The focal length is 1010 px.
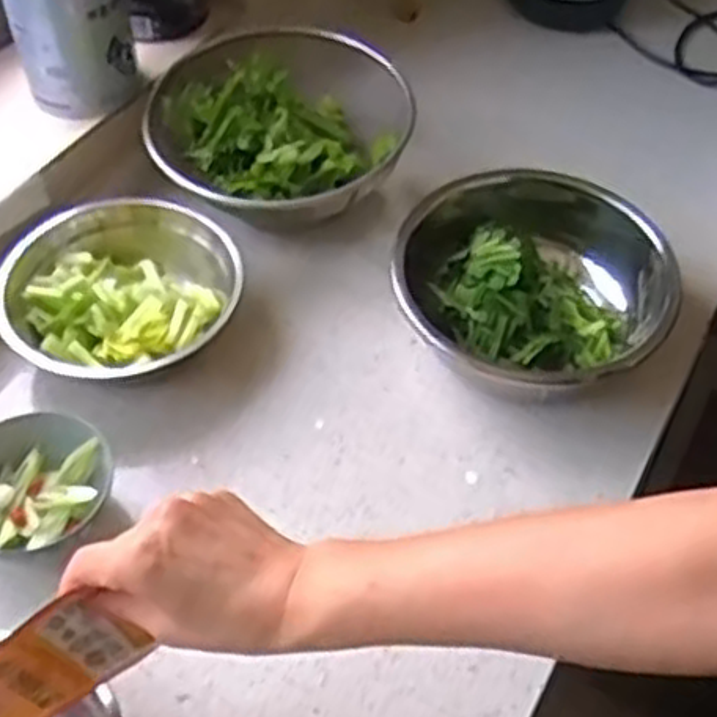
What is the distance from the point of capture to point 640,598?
0.424m

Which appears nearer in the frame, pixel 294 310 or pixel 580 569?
pixel 580 569

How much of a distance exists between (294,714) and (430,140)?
631 millimetres

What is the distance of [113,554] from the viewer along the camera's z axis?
19.64 inches

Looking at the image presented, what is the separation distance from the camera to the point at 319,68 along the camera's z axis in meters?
1.005

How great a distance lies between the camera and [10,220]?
2.836 feet

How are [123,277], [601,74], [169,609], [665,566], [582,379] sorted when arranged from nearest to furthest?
[665,566], [169,609], [582,379], [123,277], [601,74]

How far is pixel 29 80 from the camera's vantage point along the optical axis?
36.06 inches

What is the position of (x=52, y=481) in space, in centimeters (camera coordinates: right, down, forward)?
(-22.1, 8.8, 76.6)

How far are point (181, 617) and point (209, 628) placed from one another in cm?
1.4

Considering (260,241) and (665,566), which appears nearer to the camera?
(665,566)

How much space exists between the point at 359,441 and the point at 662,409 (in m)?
0.256

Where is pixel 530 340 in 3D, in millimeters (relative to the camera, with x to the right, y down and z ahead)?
(140, -15, 814)

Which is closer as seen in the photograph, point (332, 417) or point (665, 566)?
point (665, 566)

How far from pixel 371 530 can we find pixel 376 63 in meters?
0.473

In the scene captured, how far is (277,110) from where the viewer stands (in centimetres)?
95.6

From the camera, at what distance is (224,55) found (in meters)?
0.995

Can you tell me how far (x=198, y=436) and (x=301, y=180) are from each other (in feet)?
0.834

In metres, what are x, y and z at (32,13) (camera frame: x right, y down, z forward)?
(-0.269, -0.286, 0.842)

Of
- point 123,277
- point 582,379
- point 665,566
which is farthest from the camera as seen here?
point 123,277

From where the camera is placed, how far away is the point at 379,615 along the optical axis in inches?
18.77

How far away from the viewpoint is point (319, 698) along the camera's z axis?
680 millimetres

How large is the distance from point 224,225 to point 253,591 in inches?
18.10
